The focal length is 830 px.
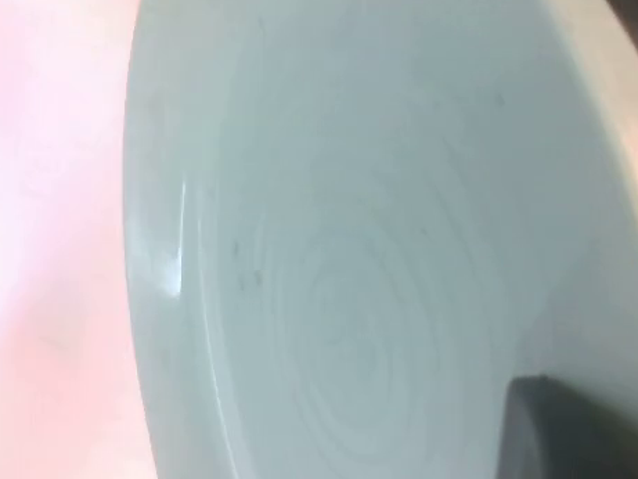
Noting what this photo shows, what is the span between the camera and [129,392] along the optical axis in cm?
40.7

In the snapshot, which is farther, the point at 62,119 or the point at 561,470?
the point at 62,119

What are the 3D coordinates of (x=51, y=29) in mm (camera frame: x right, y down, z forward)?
(-145, -114, 456)

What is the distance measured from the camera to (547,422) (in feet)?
0.322

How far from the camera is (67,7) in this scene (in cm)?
46.0

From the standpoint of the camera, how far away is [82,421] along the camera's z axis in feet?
1.338

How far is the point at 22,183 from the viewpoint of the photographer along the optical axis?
44.1cm

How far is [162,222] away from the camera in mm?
252

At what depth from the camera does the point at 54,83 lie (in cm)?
45.0

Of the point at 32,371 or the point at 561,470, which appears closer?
the point at 561,470

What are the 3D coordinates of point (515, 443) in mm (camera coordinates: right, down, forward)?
(25, 26, 108)

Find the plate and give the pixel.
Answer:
(360, 285)

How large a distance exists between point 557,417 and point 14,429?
1.214 ft

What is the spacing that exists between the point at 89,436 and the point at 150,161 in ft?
0.680

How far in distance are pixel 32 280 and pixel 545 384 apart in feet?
1.203

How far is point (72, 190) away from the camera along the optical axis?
439 mm

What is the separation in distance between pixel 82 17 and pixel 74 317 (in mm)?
165
